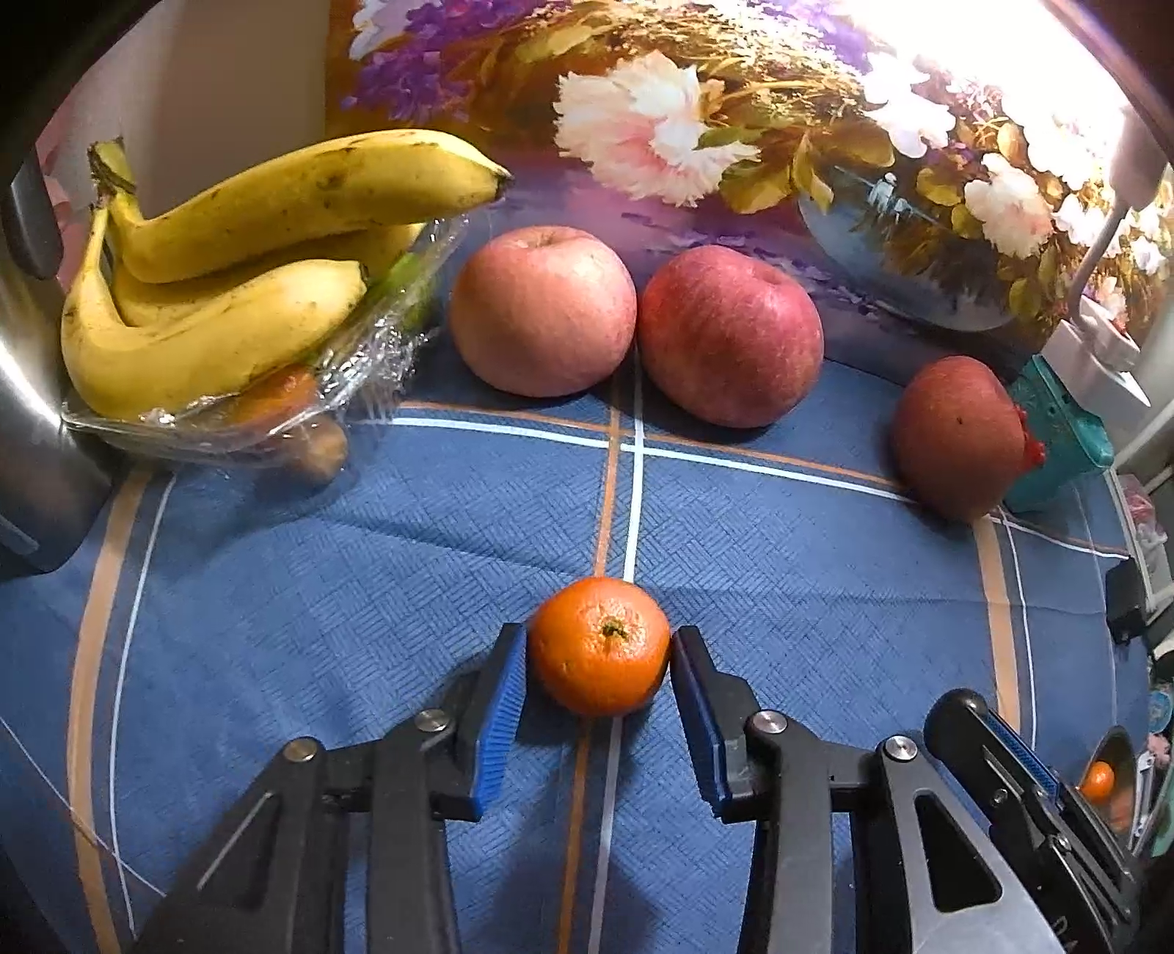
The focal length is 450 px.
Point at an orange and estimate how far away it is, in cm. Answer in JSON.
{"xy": [596, 643], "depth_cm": 10.7}
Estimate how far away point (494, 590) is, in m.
0.14
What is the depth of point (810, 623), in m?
0.15
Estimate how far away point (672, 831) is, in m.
0.11
